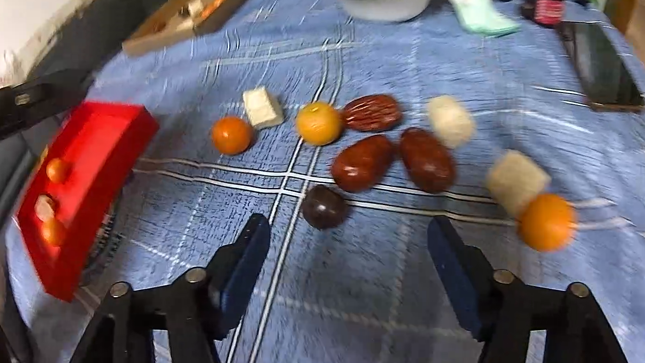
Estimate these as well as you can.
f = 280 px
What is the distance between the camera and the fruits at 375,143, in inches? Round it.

Roughly 7 in.

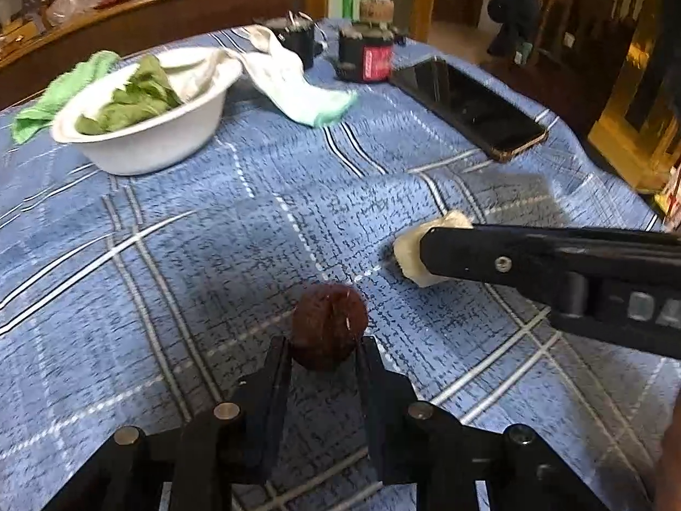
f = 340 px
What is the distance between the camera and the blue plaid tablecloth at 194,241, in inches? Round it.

Roughly 6 in.

